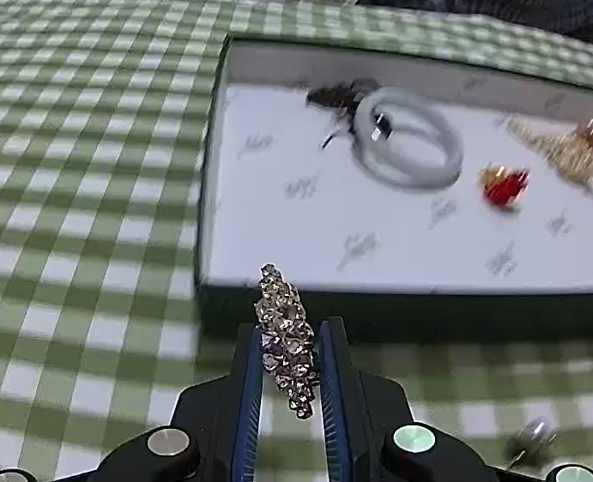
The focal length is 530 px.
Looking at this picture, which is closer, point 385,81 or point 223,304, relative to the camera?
point 223,304

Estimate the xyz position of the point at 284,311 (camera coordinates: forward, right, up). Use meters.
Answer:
(0.133, -0.003, -0.018)

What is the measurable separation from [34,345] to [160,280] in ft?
0.198

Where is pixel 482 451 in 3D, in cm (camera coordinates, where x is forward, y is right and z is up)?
(17.7, 6.9, -7.9)

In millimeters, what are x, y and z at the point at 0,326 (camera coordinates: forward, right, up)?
(186, -119, -36)

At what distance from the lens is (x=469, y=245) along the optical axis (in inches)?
10.03

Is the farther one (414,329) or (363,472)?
(414,329)

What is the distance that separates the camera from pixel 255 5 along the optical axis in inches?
18.32

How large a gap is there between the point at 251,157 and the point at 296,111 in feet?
0.194

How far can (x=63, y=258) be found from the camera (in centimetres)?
21.7

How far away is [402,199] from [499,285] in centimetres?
7.0

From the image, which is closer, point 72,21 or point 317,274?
point 317,274

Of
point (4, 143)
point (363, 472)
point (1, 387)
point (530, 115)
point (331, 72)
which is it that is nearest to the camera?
point (363, 472)

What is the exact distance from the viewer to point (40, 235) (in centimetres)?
22.4

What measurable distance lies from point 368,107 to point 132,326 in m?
0.178

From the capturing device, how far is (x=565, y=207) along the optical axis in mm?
290

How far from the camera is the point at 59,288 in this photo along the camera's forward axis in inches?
8.08

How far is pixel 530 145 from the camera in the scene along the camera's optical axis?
335 mm

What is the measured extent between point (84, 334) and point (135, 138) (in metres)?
0.134

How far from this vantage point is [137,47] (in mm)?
369

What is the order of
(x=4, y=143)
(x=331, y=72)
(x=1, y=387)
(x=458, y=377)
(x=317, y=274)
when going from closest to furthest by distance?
(x=1, y=387), (x=458, y=377), (x=317, y=274), (x=4, y=143), (x=331, y=72)

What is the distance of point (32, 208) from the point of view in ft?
0.771

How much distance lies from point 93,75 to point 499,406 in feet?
1.041
